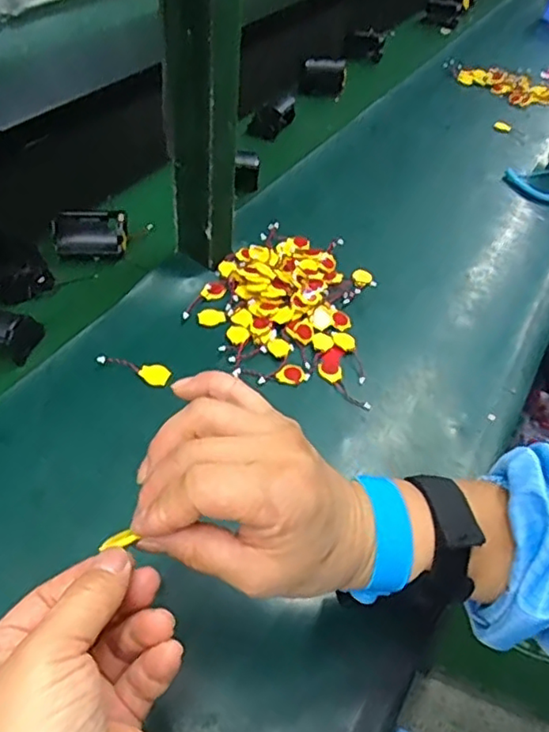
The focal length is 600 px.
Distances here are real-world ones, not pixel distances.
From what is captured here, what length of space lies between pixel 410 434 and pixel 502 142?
622 mm

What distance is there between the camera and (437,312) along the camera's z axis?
603 millimetres

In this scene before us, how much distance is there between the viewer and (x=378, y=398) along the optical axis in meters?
0.52

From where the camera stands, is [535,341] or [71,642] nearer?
[71,642]

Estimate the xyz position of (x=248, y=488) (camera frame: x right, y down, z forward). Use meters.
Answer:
(-0.011, 0.052, 0.257)

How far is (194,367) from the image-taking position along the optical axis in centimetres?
51.6

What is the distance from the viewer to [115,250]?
61.1 centimetres

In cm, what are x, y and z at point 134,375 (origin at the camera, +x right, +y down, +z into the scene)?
(-11.6, 0.8, 50.2)

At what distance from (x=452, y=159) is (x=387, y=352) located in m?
0.48

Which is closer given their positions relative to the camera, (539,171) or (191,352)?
(191,352)

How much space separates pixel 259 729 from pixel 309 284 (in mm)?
384

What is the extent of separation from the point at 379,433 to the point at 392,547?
18.2 cm

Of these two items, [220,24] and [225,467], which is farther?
[220,24]

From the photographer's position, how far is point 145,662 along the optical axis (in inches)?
10.11

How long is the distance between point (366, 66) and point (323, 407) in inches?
34.69

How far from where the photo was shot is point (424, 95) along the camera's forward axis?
969mm

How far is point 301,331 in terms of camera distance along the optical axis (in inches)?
21.84

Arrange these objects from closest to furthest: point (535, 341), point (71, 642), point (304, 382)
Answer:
point (71, 642) < point (304, 382) < point (535, 341)

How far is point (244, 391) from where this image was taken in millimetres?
319

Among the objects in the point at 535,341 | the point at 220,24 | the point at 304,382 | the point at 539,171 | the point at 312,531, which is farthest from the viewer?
the point at 539,171

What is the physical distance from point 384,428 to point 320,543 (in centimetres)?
23.7

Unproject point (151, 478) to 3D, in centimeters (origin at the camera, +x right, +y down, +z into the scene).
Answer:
(-5.9, 5.4, 29.1)

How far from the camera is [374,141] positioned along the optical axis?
0.89 metres
